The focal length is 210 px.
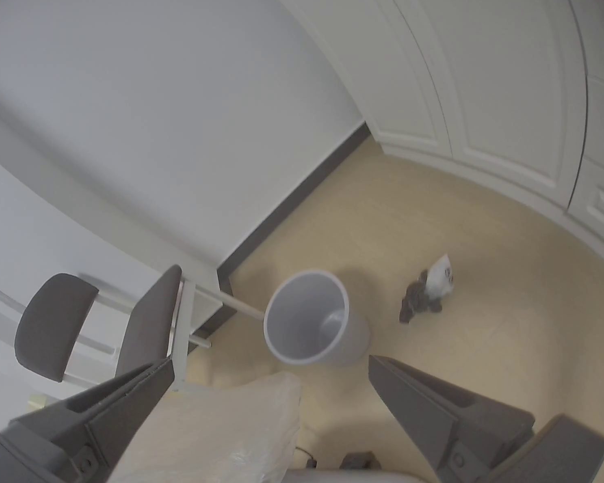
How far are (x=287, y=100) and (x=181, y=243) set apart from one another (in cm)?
86.5

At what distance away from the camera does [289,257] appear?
38.19 inches

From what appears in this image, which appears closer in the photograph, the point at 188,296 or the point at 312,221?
the point at 188,296

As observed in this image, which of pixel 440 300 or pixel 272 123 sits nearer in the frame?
pixel 440 300

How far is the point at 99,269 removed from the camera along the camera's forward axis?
564 millimetres

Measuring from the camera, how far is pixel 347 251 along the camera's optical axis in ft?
2.614

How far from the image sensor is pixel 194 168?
0.827m

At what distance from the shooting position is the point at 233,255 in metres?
1.123

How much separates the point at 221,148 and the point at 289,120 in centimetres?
33.9

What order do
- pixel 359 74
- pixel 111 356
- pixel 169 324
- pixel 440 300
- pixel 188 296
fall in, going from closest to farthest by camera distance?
pixel 169 324
pixel 440 300
pixel 188 296
pixel 359 74
pixel 111 356

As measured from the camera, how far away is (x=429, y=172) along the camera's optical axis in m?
0.768

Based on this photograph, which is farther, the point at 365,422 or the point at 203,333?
the point at 203,333

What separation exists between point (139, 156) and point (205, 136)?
297mm

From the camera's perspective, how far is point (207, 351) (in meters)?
0.906

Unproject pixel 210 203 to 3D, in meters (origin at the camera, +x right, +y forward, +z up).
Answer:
(-0.433, 0.935, 0.185)

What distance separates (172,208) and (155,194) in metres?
0.101

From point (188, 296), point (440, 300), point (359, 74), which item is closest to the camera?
point (440, 300)

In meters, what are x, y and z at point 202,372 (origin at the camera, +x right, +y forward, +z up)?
(-0.476, 0.839, -0.646)

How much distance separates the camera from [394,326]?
0.550 metres

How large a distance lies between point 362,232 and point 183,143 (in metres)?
0.821

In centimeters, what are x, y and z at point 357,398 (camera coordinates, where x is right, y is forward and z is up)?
(16.5, 47.8, -41.8)

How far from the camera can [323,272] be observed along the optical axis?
49.6cm

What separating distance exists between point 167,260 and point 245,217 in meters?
0.443
